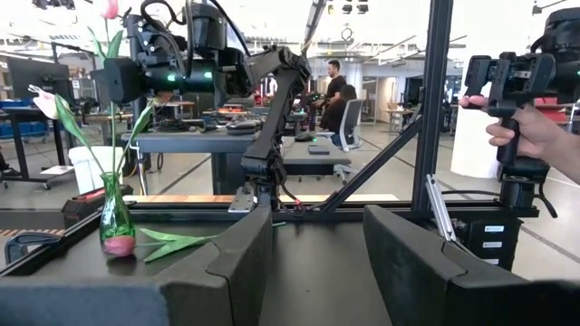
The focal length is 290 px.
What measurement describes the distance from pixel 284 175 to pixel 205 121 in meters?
0.583

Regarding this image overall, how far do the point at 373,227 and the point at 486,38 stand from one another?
4511 mm

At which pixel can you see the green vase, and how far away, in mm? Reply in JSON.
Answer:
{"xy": [115, 213], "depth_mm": 495}

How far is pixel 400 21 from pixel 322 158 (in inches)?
168.51

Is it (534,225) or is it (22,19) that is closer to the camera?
(534,225)

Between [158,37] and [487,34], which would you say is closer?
[158,37]

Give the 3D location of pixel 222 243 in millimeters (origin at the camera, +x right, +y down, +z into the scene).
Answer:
(-18, 20, 75)

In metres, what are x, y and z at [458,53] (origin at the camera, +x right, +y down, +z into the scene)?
(2.389, -1.616, 4.201)

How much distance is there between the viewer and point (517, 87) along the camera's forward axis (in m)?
0.370

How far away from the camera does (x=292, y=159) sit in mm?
1047

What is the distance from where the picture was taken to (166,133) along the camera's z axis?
1020mm

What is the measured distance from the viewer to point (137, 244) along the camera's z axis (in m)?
0.539

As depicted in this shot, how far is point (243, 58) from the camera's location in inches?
19.29

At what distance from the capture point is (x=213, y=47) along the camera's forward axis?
0.448m

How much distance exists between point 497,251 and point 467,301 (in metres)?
0.802

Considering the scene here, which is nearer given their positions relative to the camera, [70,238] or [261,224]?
[261,224]

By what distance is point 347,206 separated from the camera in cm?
70.2

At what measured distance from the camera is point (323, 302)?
39.3cm
